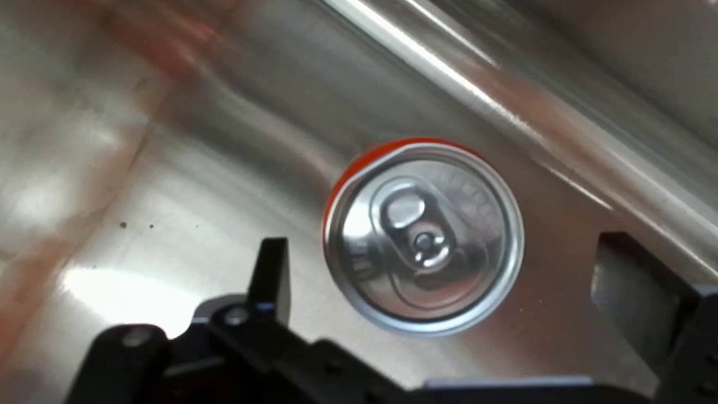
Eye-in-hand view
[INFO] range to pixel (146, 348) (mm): 104
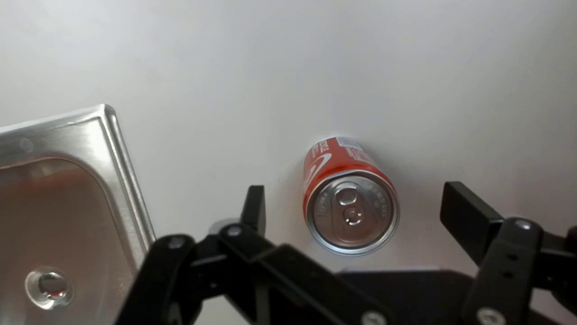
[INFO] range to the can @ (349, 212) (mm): 192
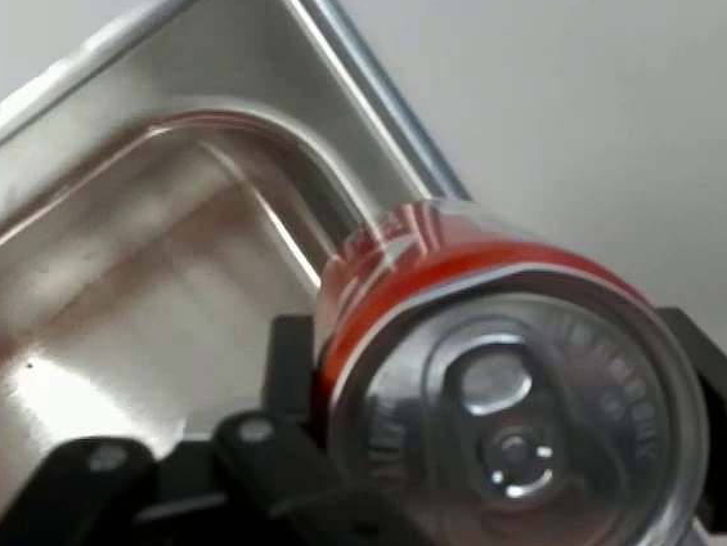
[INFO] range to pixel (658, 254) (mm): 310
